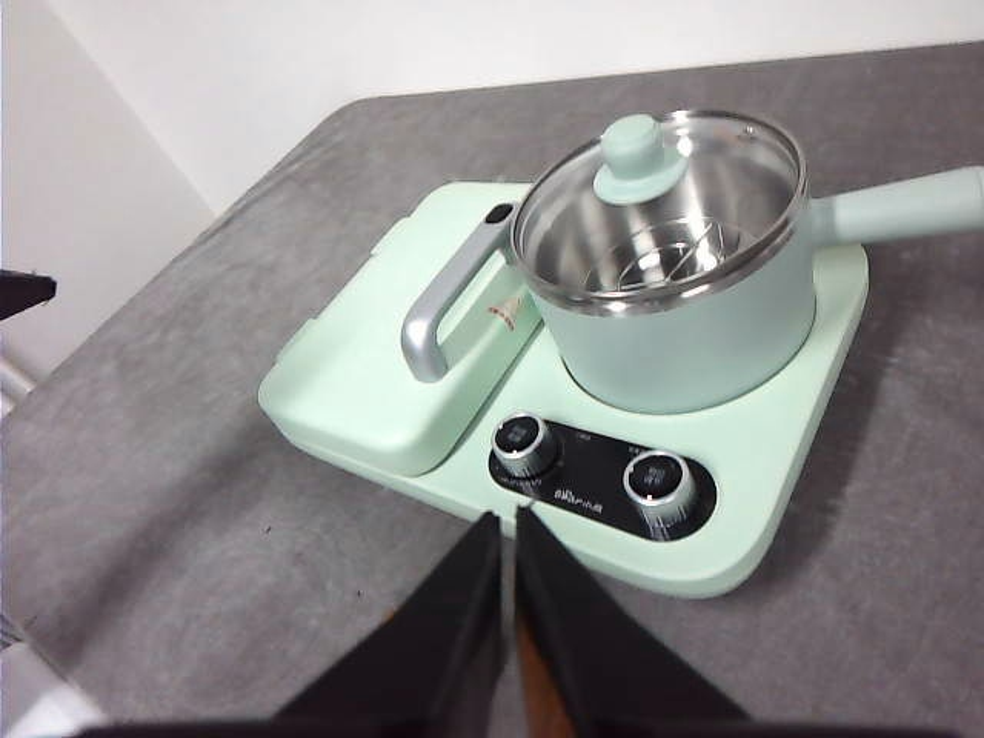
Suppose the photo fades out column by column, beginning on the right. Is the lid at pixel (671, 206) gone before the middle of the picture? Yes.
A vertical partition drawn in the image halfway between the side handle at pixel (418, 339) and the lid splits the picture in two. Which part holds the side handle: right or left? Left.
